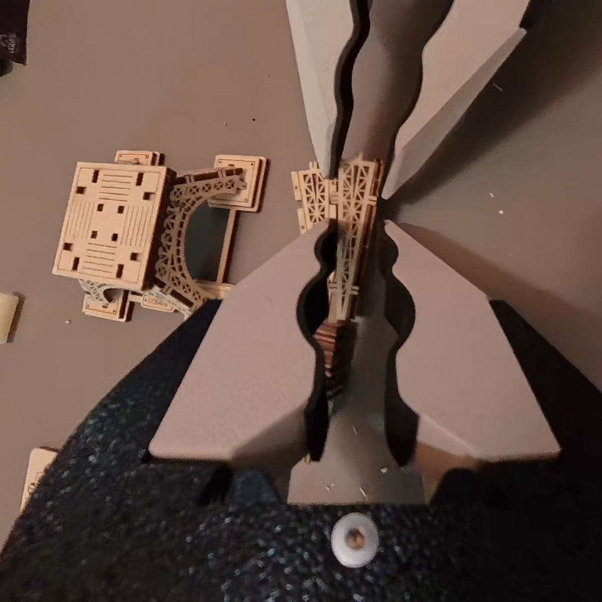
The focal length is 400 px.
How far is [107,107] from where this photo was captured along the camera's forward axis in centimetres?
22.2

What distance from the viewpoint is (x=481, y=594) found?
4.6 centimetres

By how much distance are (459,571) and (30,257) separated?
0.830 feet

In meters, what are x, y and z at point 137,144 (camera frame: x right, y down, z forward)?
(-0.081, -0.082, 0.212)

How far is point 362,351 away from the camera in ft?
0.519

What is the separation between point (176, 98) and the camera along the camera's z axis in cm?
20.3

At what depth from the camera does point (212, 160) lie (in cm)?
19.3

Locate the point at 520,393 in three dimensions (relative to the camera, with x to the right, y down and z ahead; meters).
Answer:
(0.041, 0.017, 0.070)

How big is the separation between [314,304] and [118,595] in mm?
65

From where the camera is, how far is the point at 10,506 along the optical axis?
22.8 centimetres

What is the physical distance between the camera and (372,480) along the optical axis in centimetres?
15.4

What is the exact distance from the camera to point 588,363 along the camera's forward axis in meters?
0.125

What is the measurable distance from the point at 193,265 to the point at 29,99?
15.5cm

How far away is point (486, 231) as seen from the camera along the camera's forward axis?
0.460 ft

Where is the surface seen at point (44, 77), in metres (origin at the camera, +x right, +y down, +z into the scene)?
(-0.144, -0.130, 0.242)
